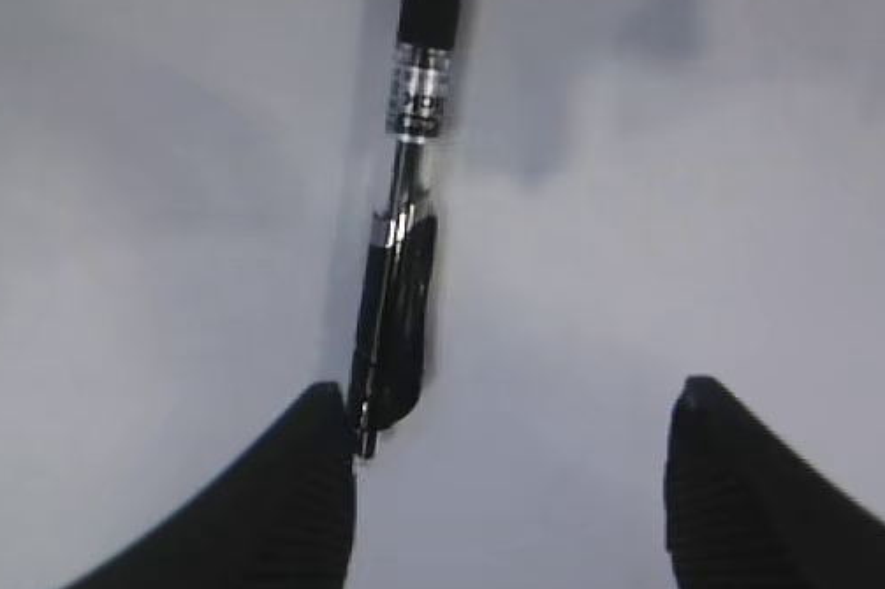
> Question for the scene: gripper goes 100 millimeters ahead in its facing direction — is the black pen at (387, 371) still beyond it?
no
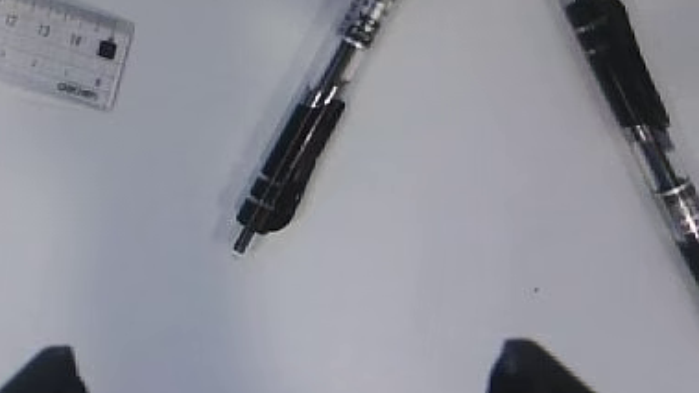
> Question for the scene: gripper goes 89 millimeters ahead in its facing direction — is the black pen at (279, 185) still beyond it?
yes
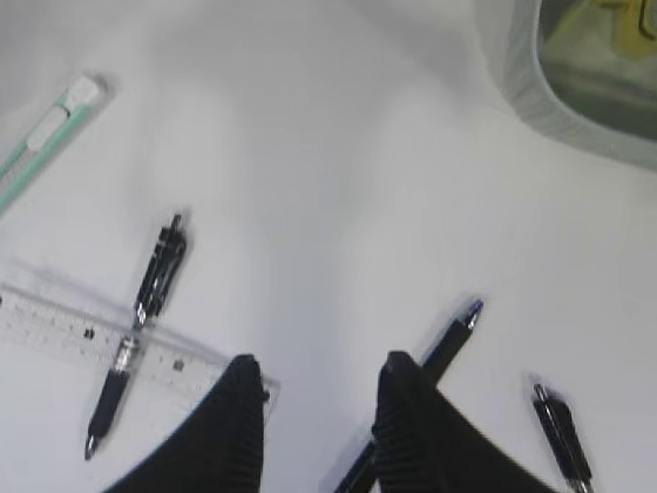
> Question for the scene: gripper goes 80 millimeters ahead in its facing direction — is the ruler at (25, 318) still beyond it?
yes
